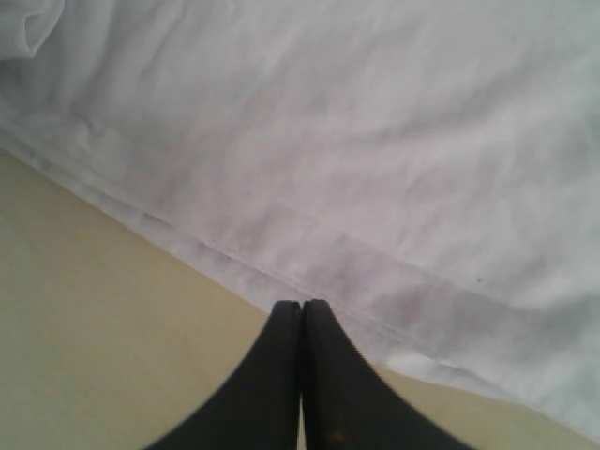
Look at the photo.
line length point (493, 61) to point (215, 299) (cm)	13
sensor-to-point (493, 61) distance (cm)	16
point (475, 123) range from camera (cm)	16
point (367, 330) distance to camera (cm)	17
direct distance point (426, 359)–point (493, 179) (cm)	7
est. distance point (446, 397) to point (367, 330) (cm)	4
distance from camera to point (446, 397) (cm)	16
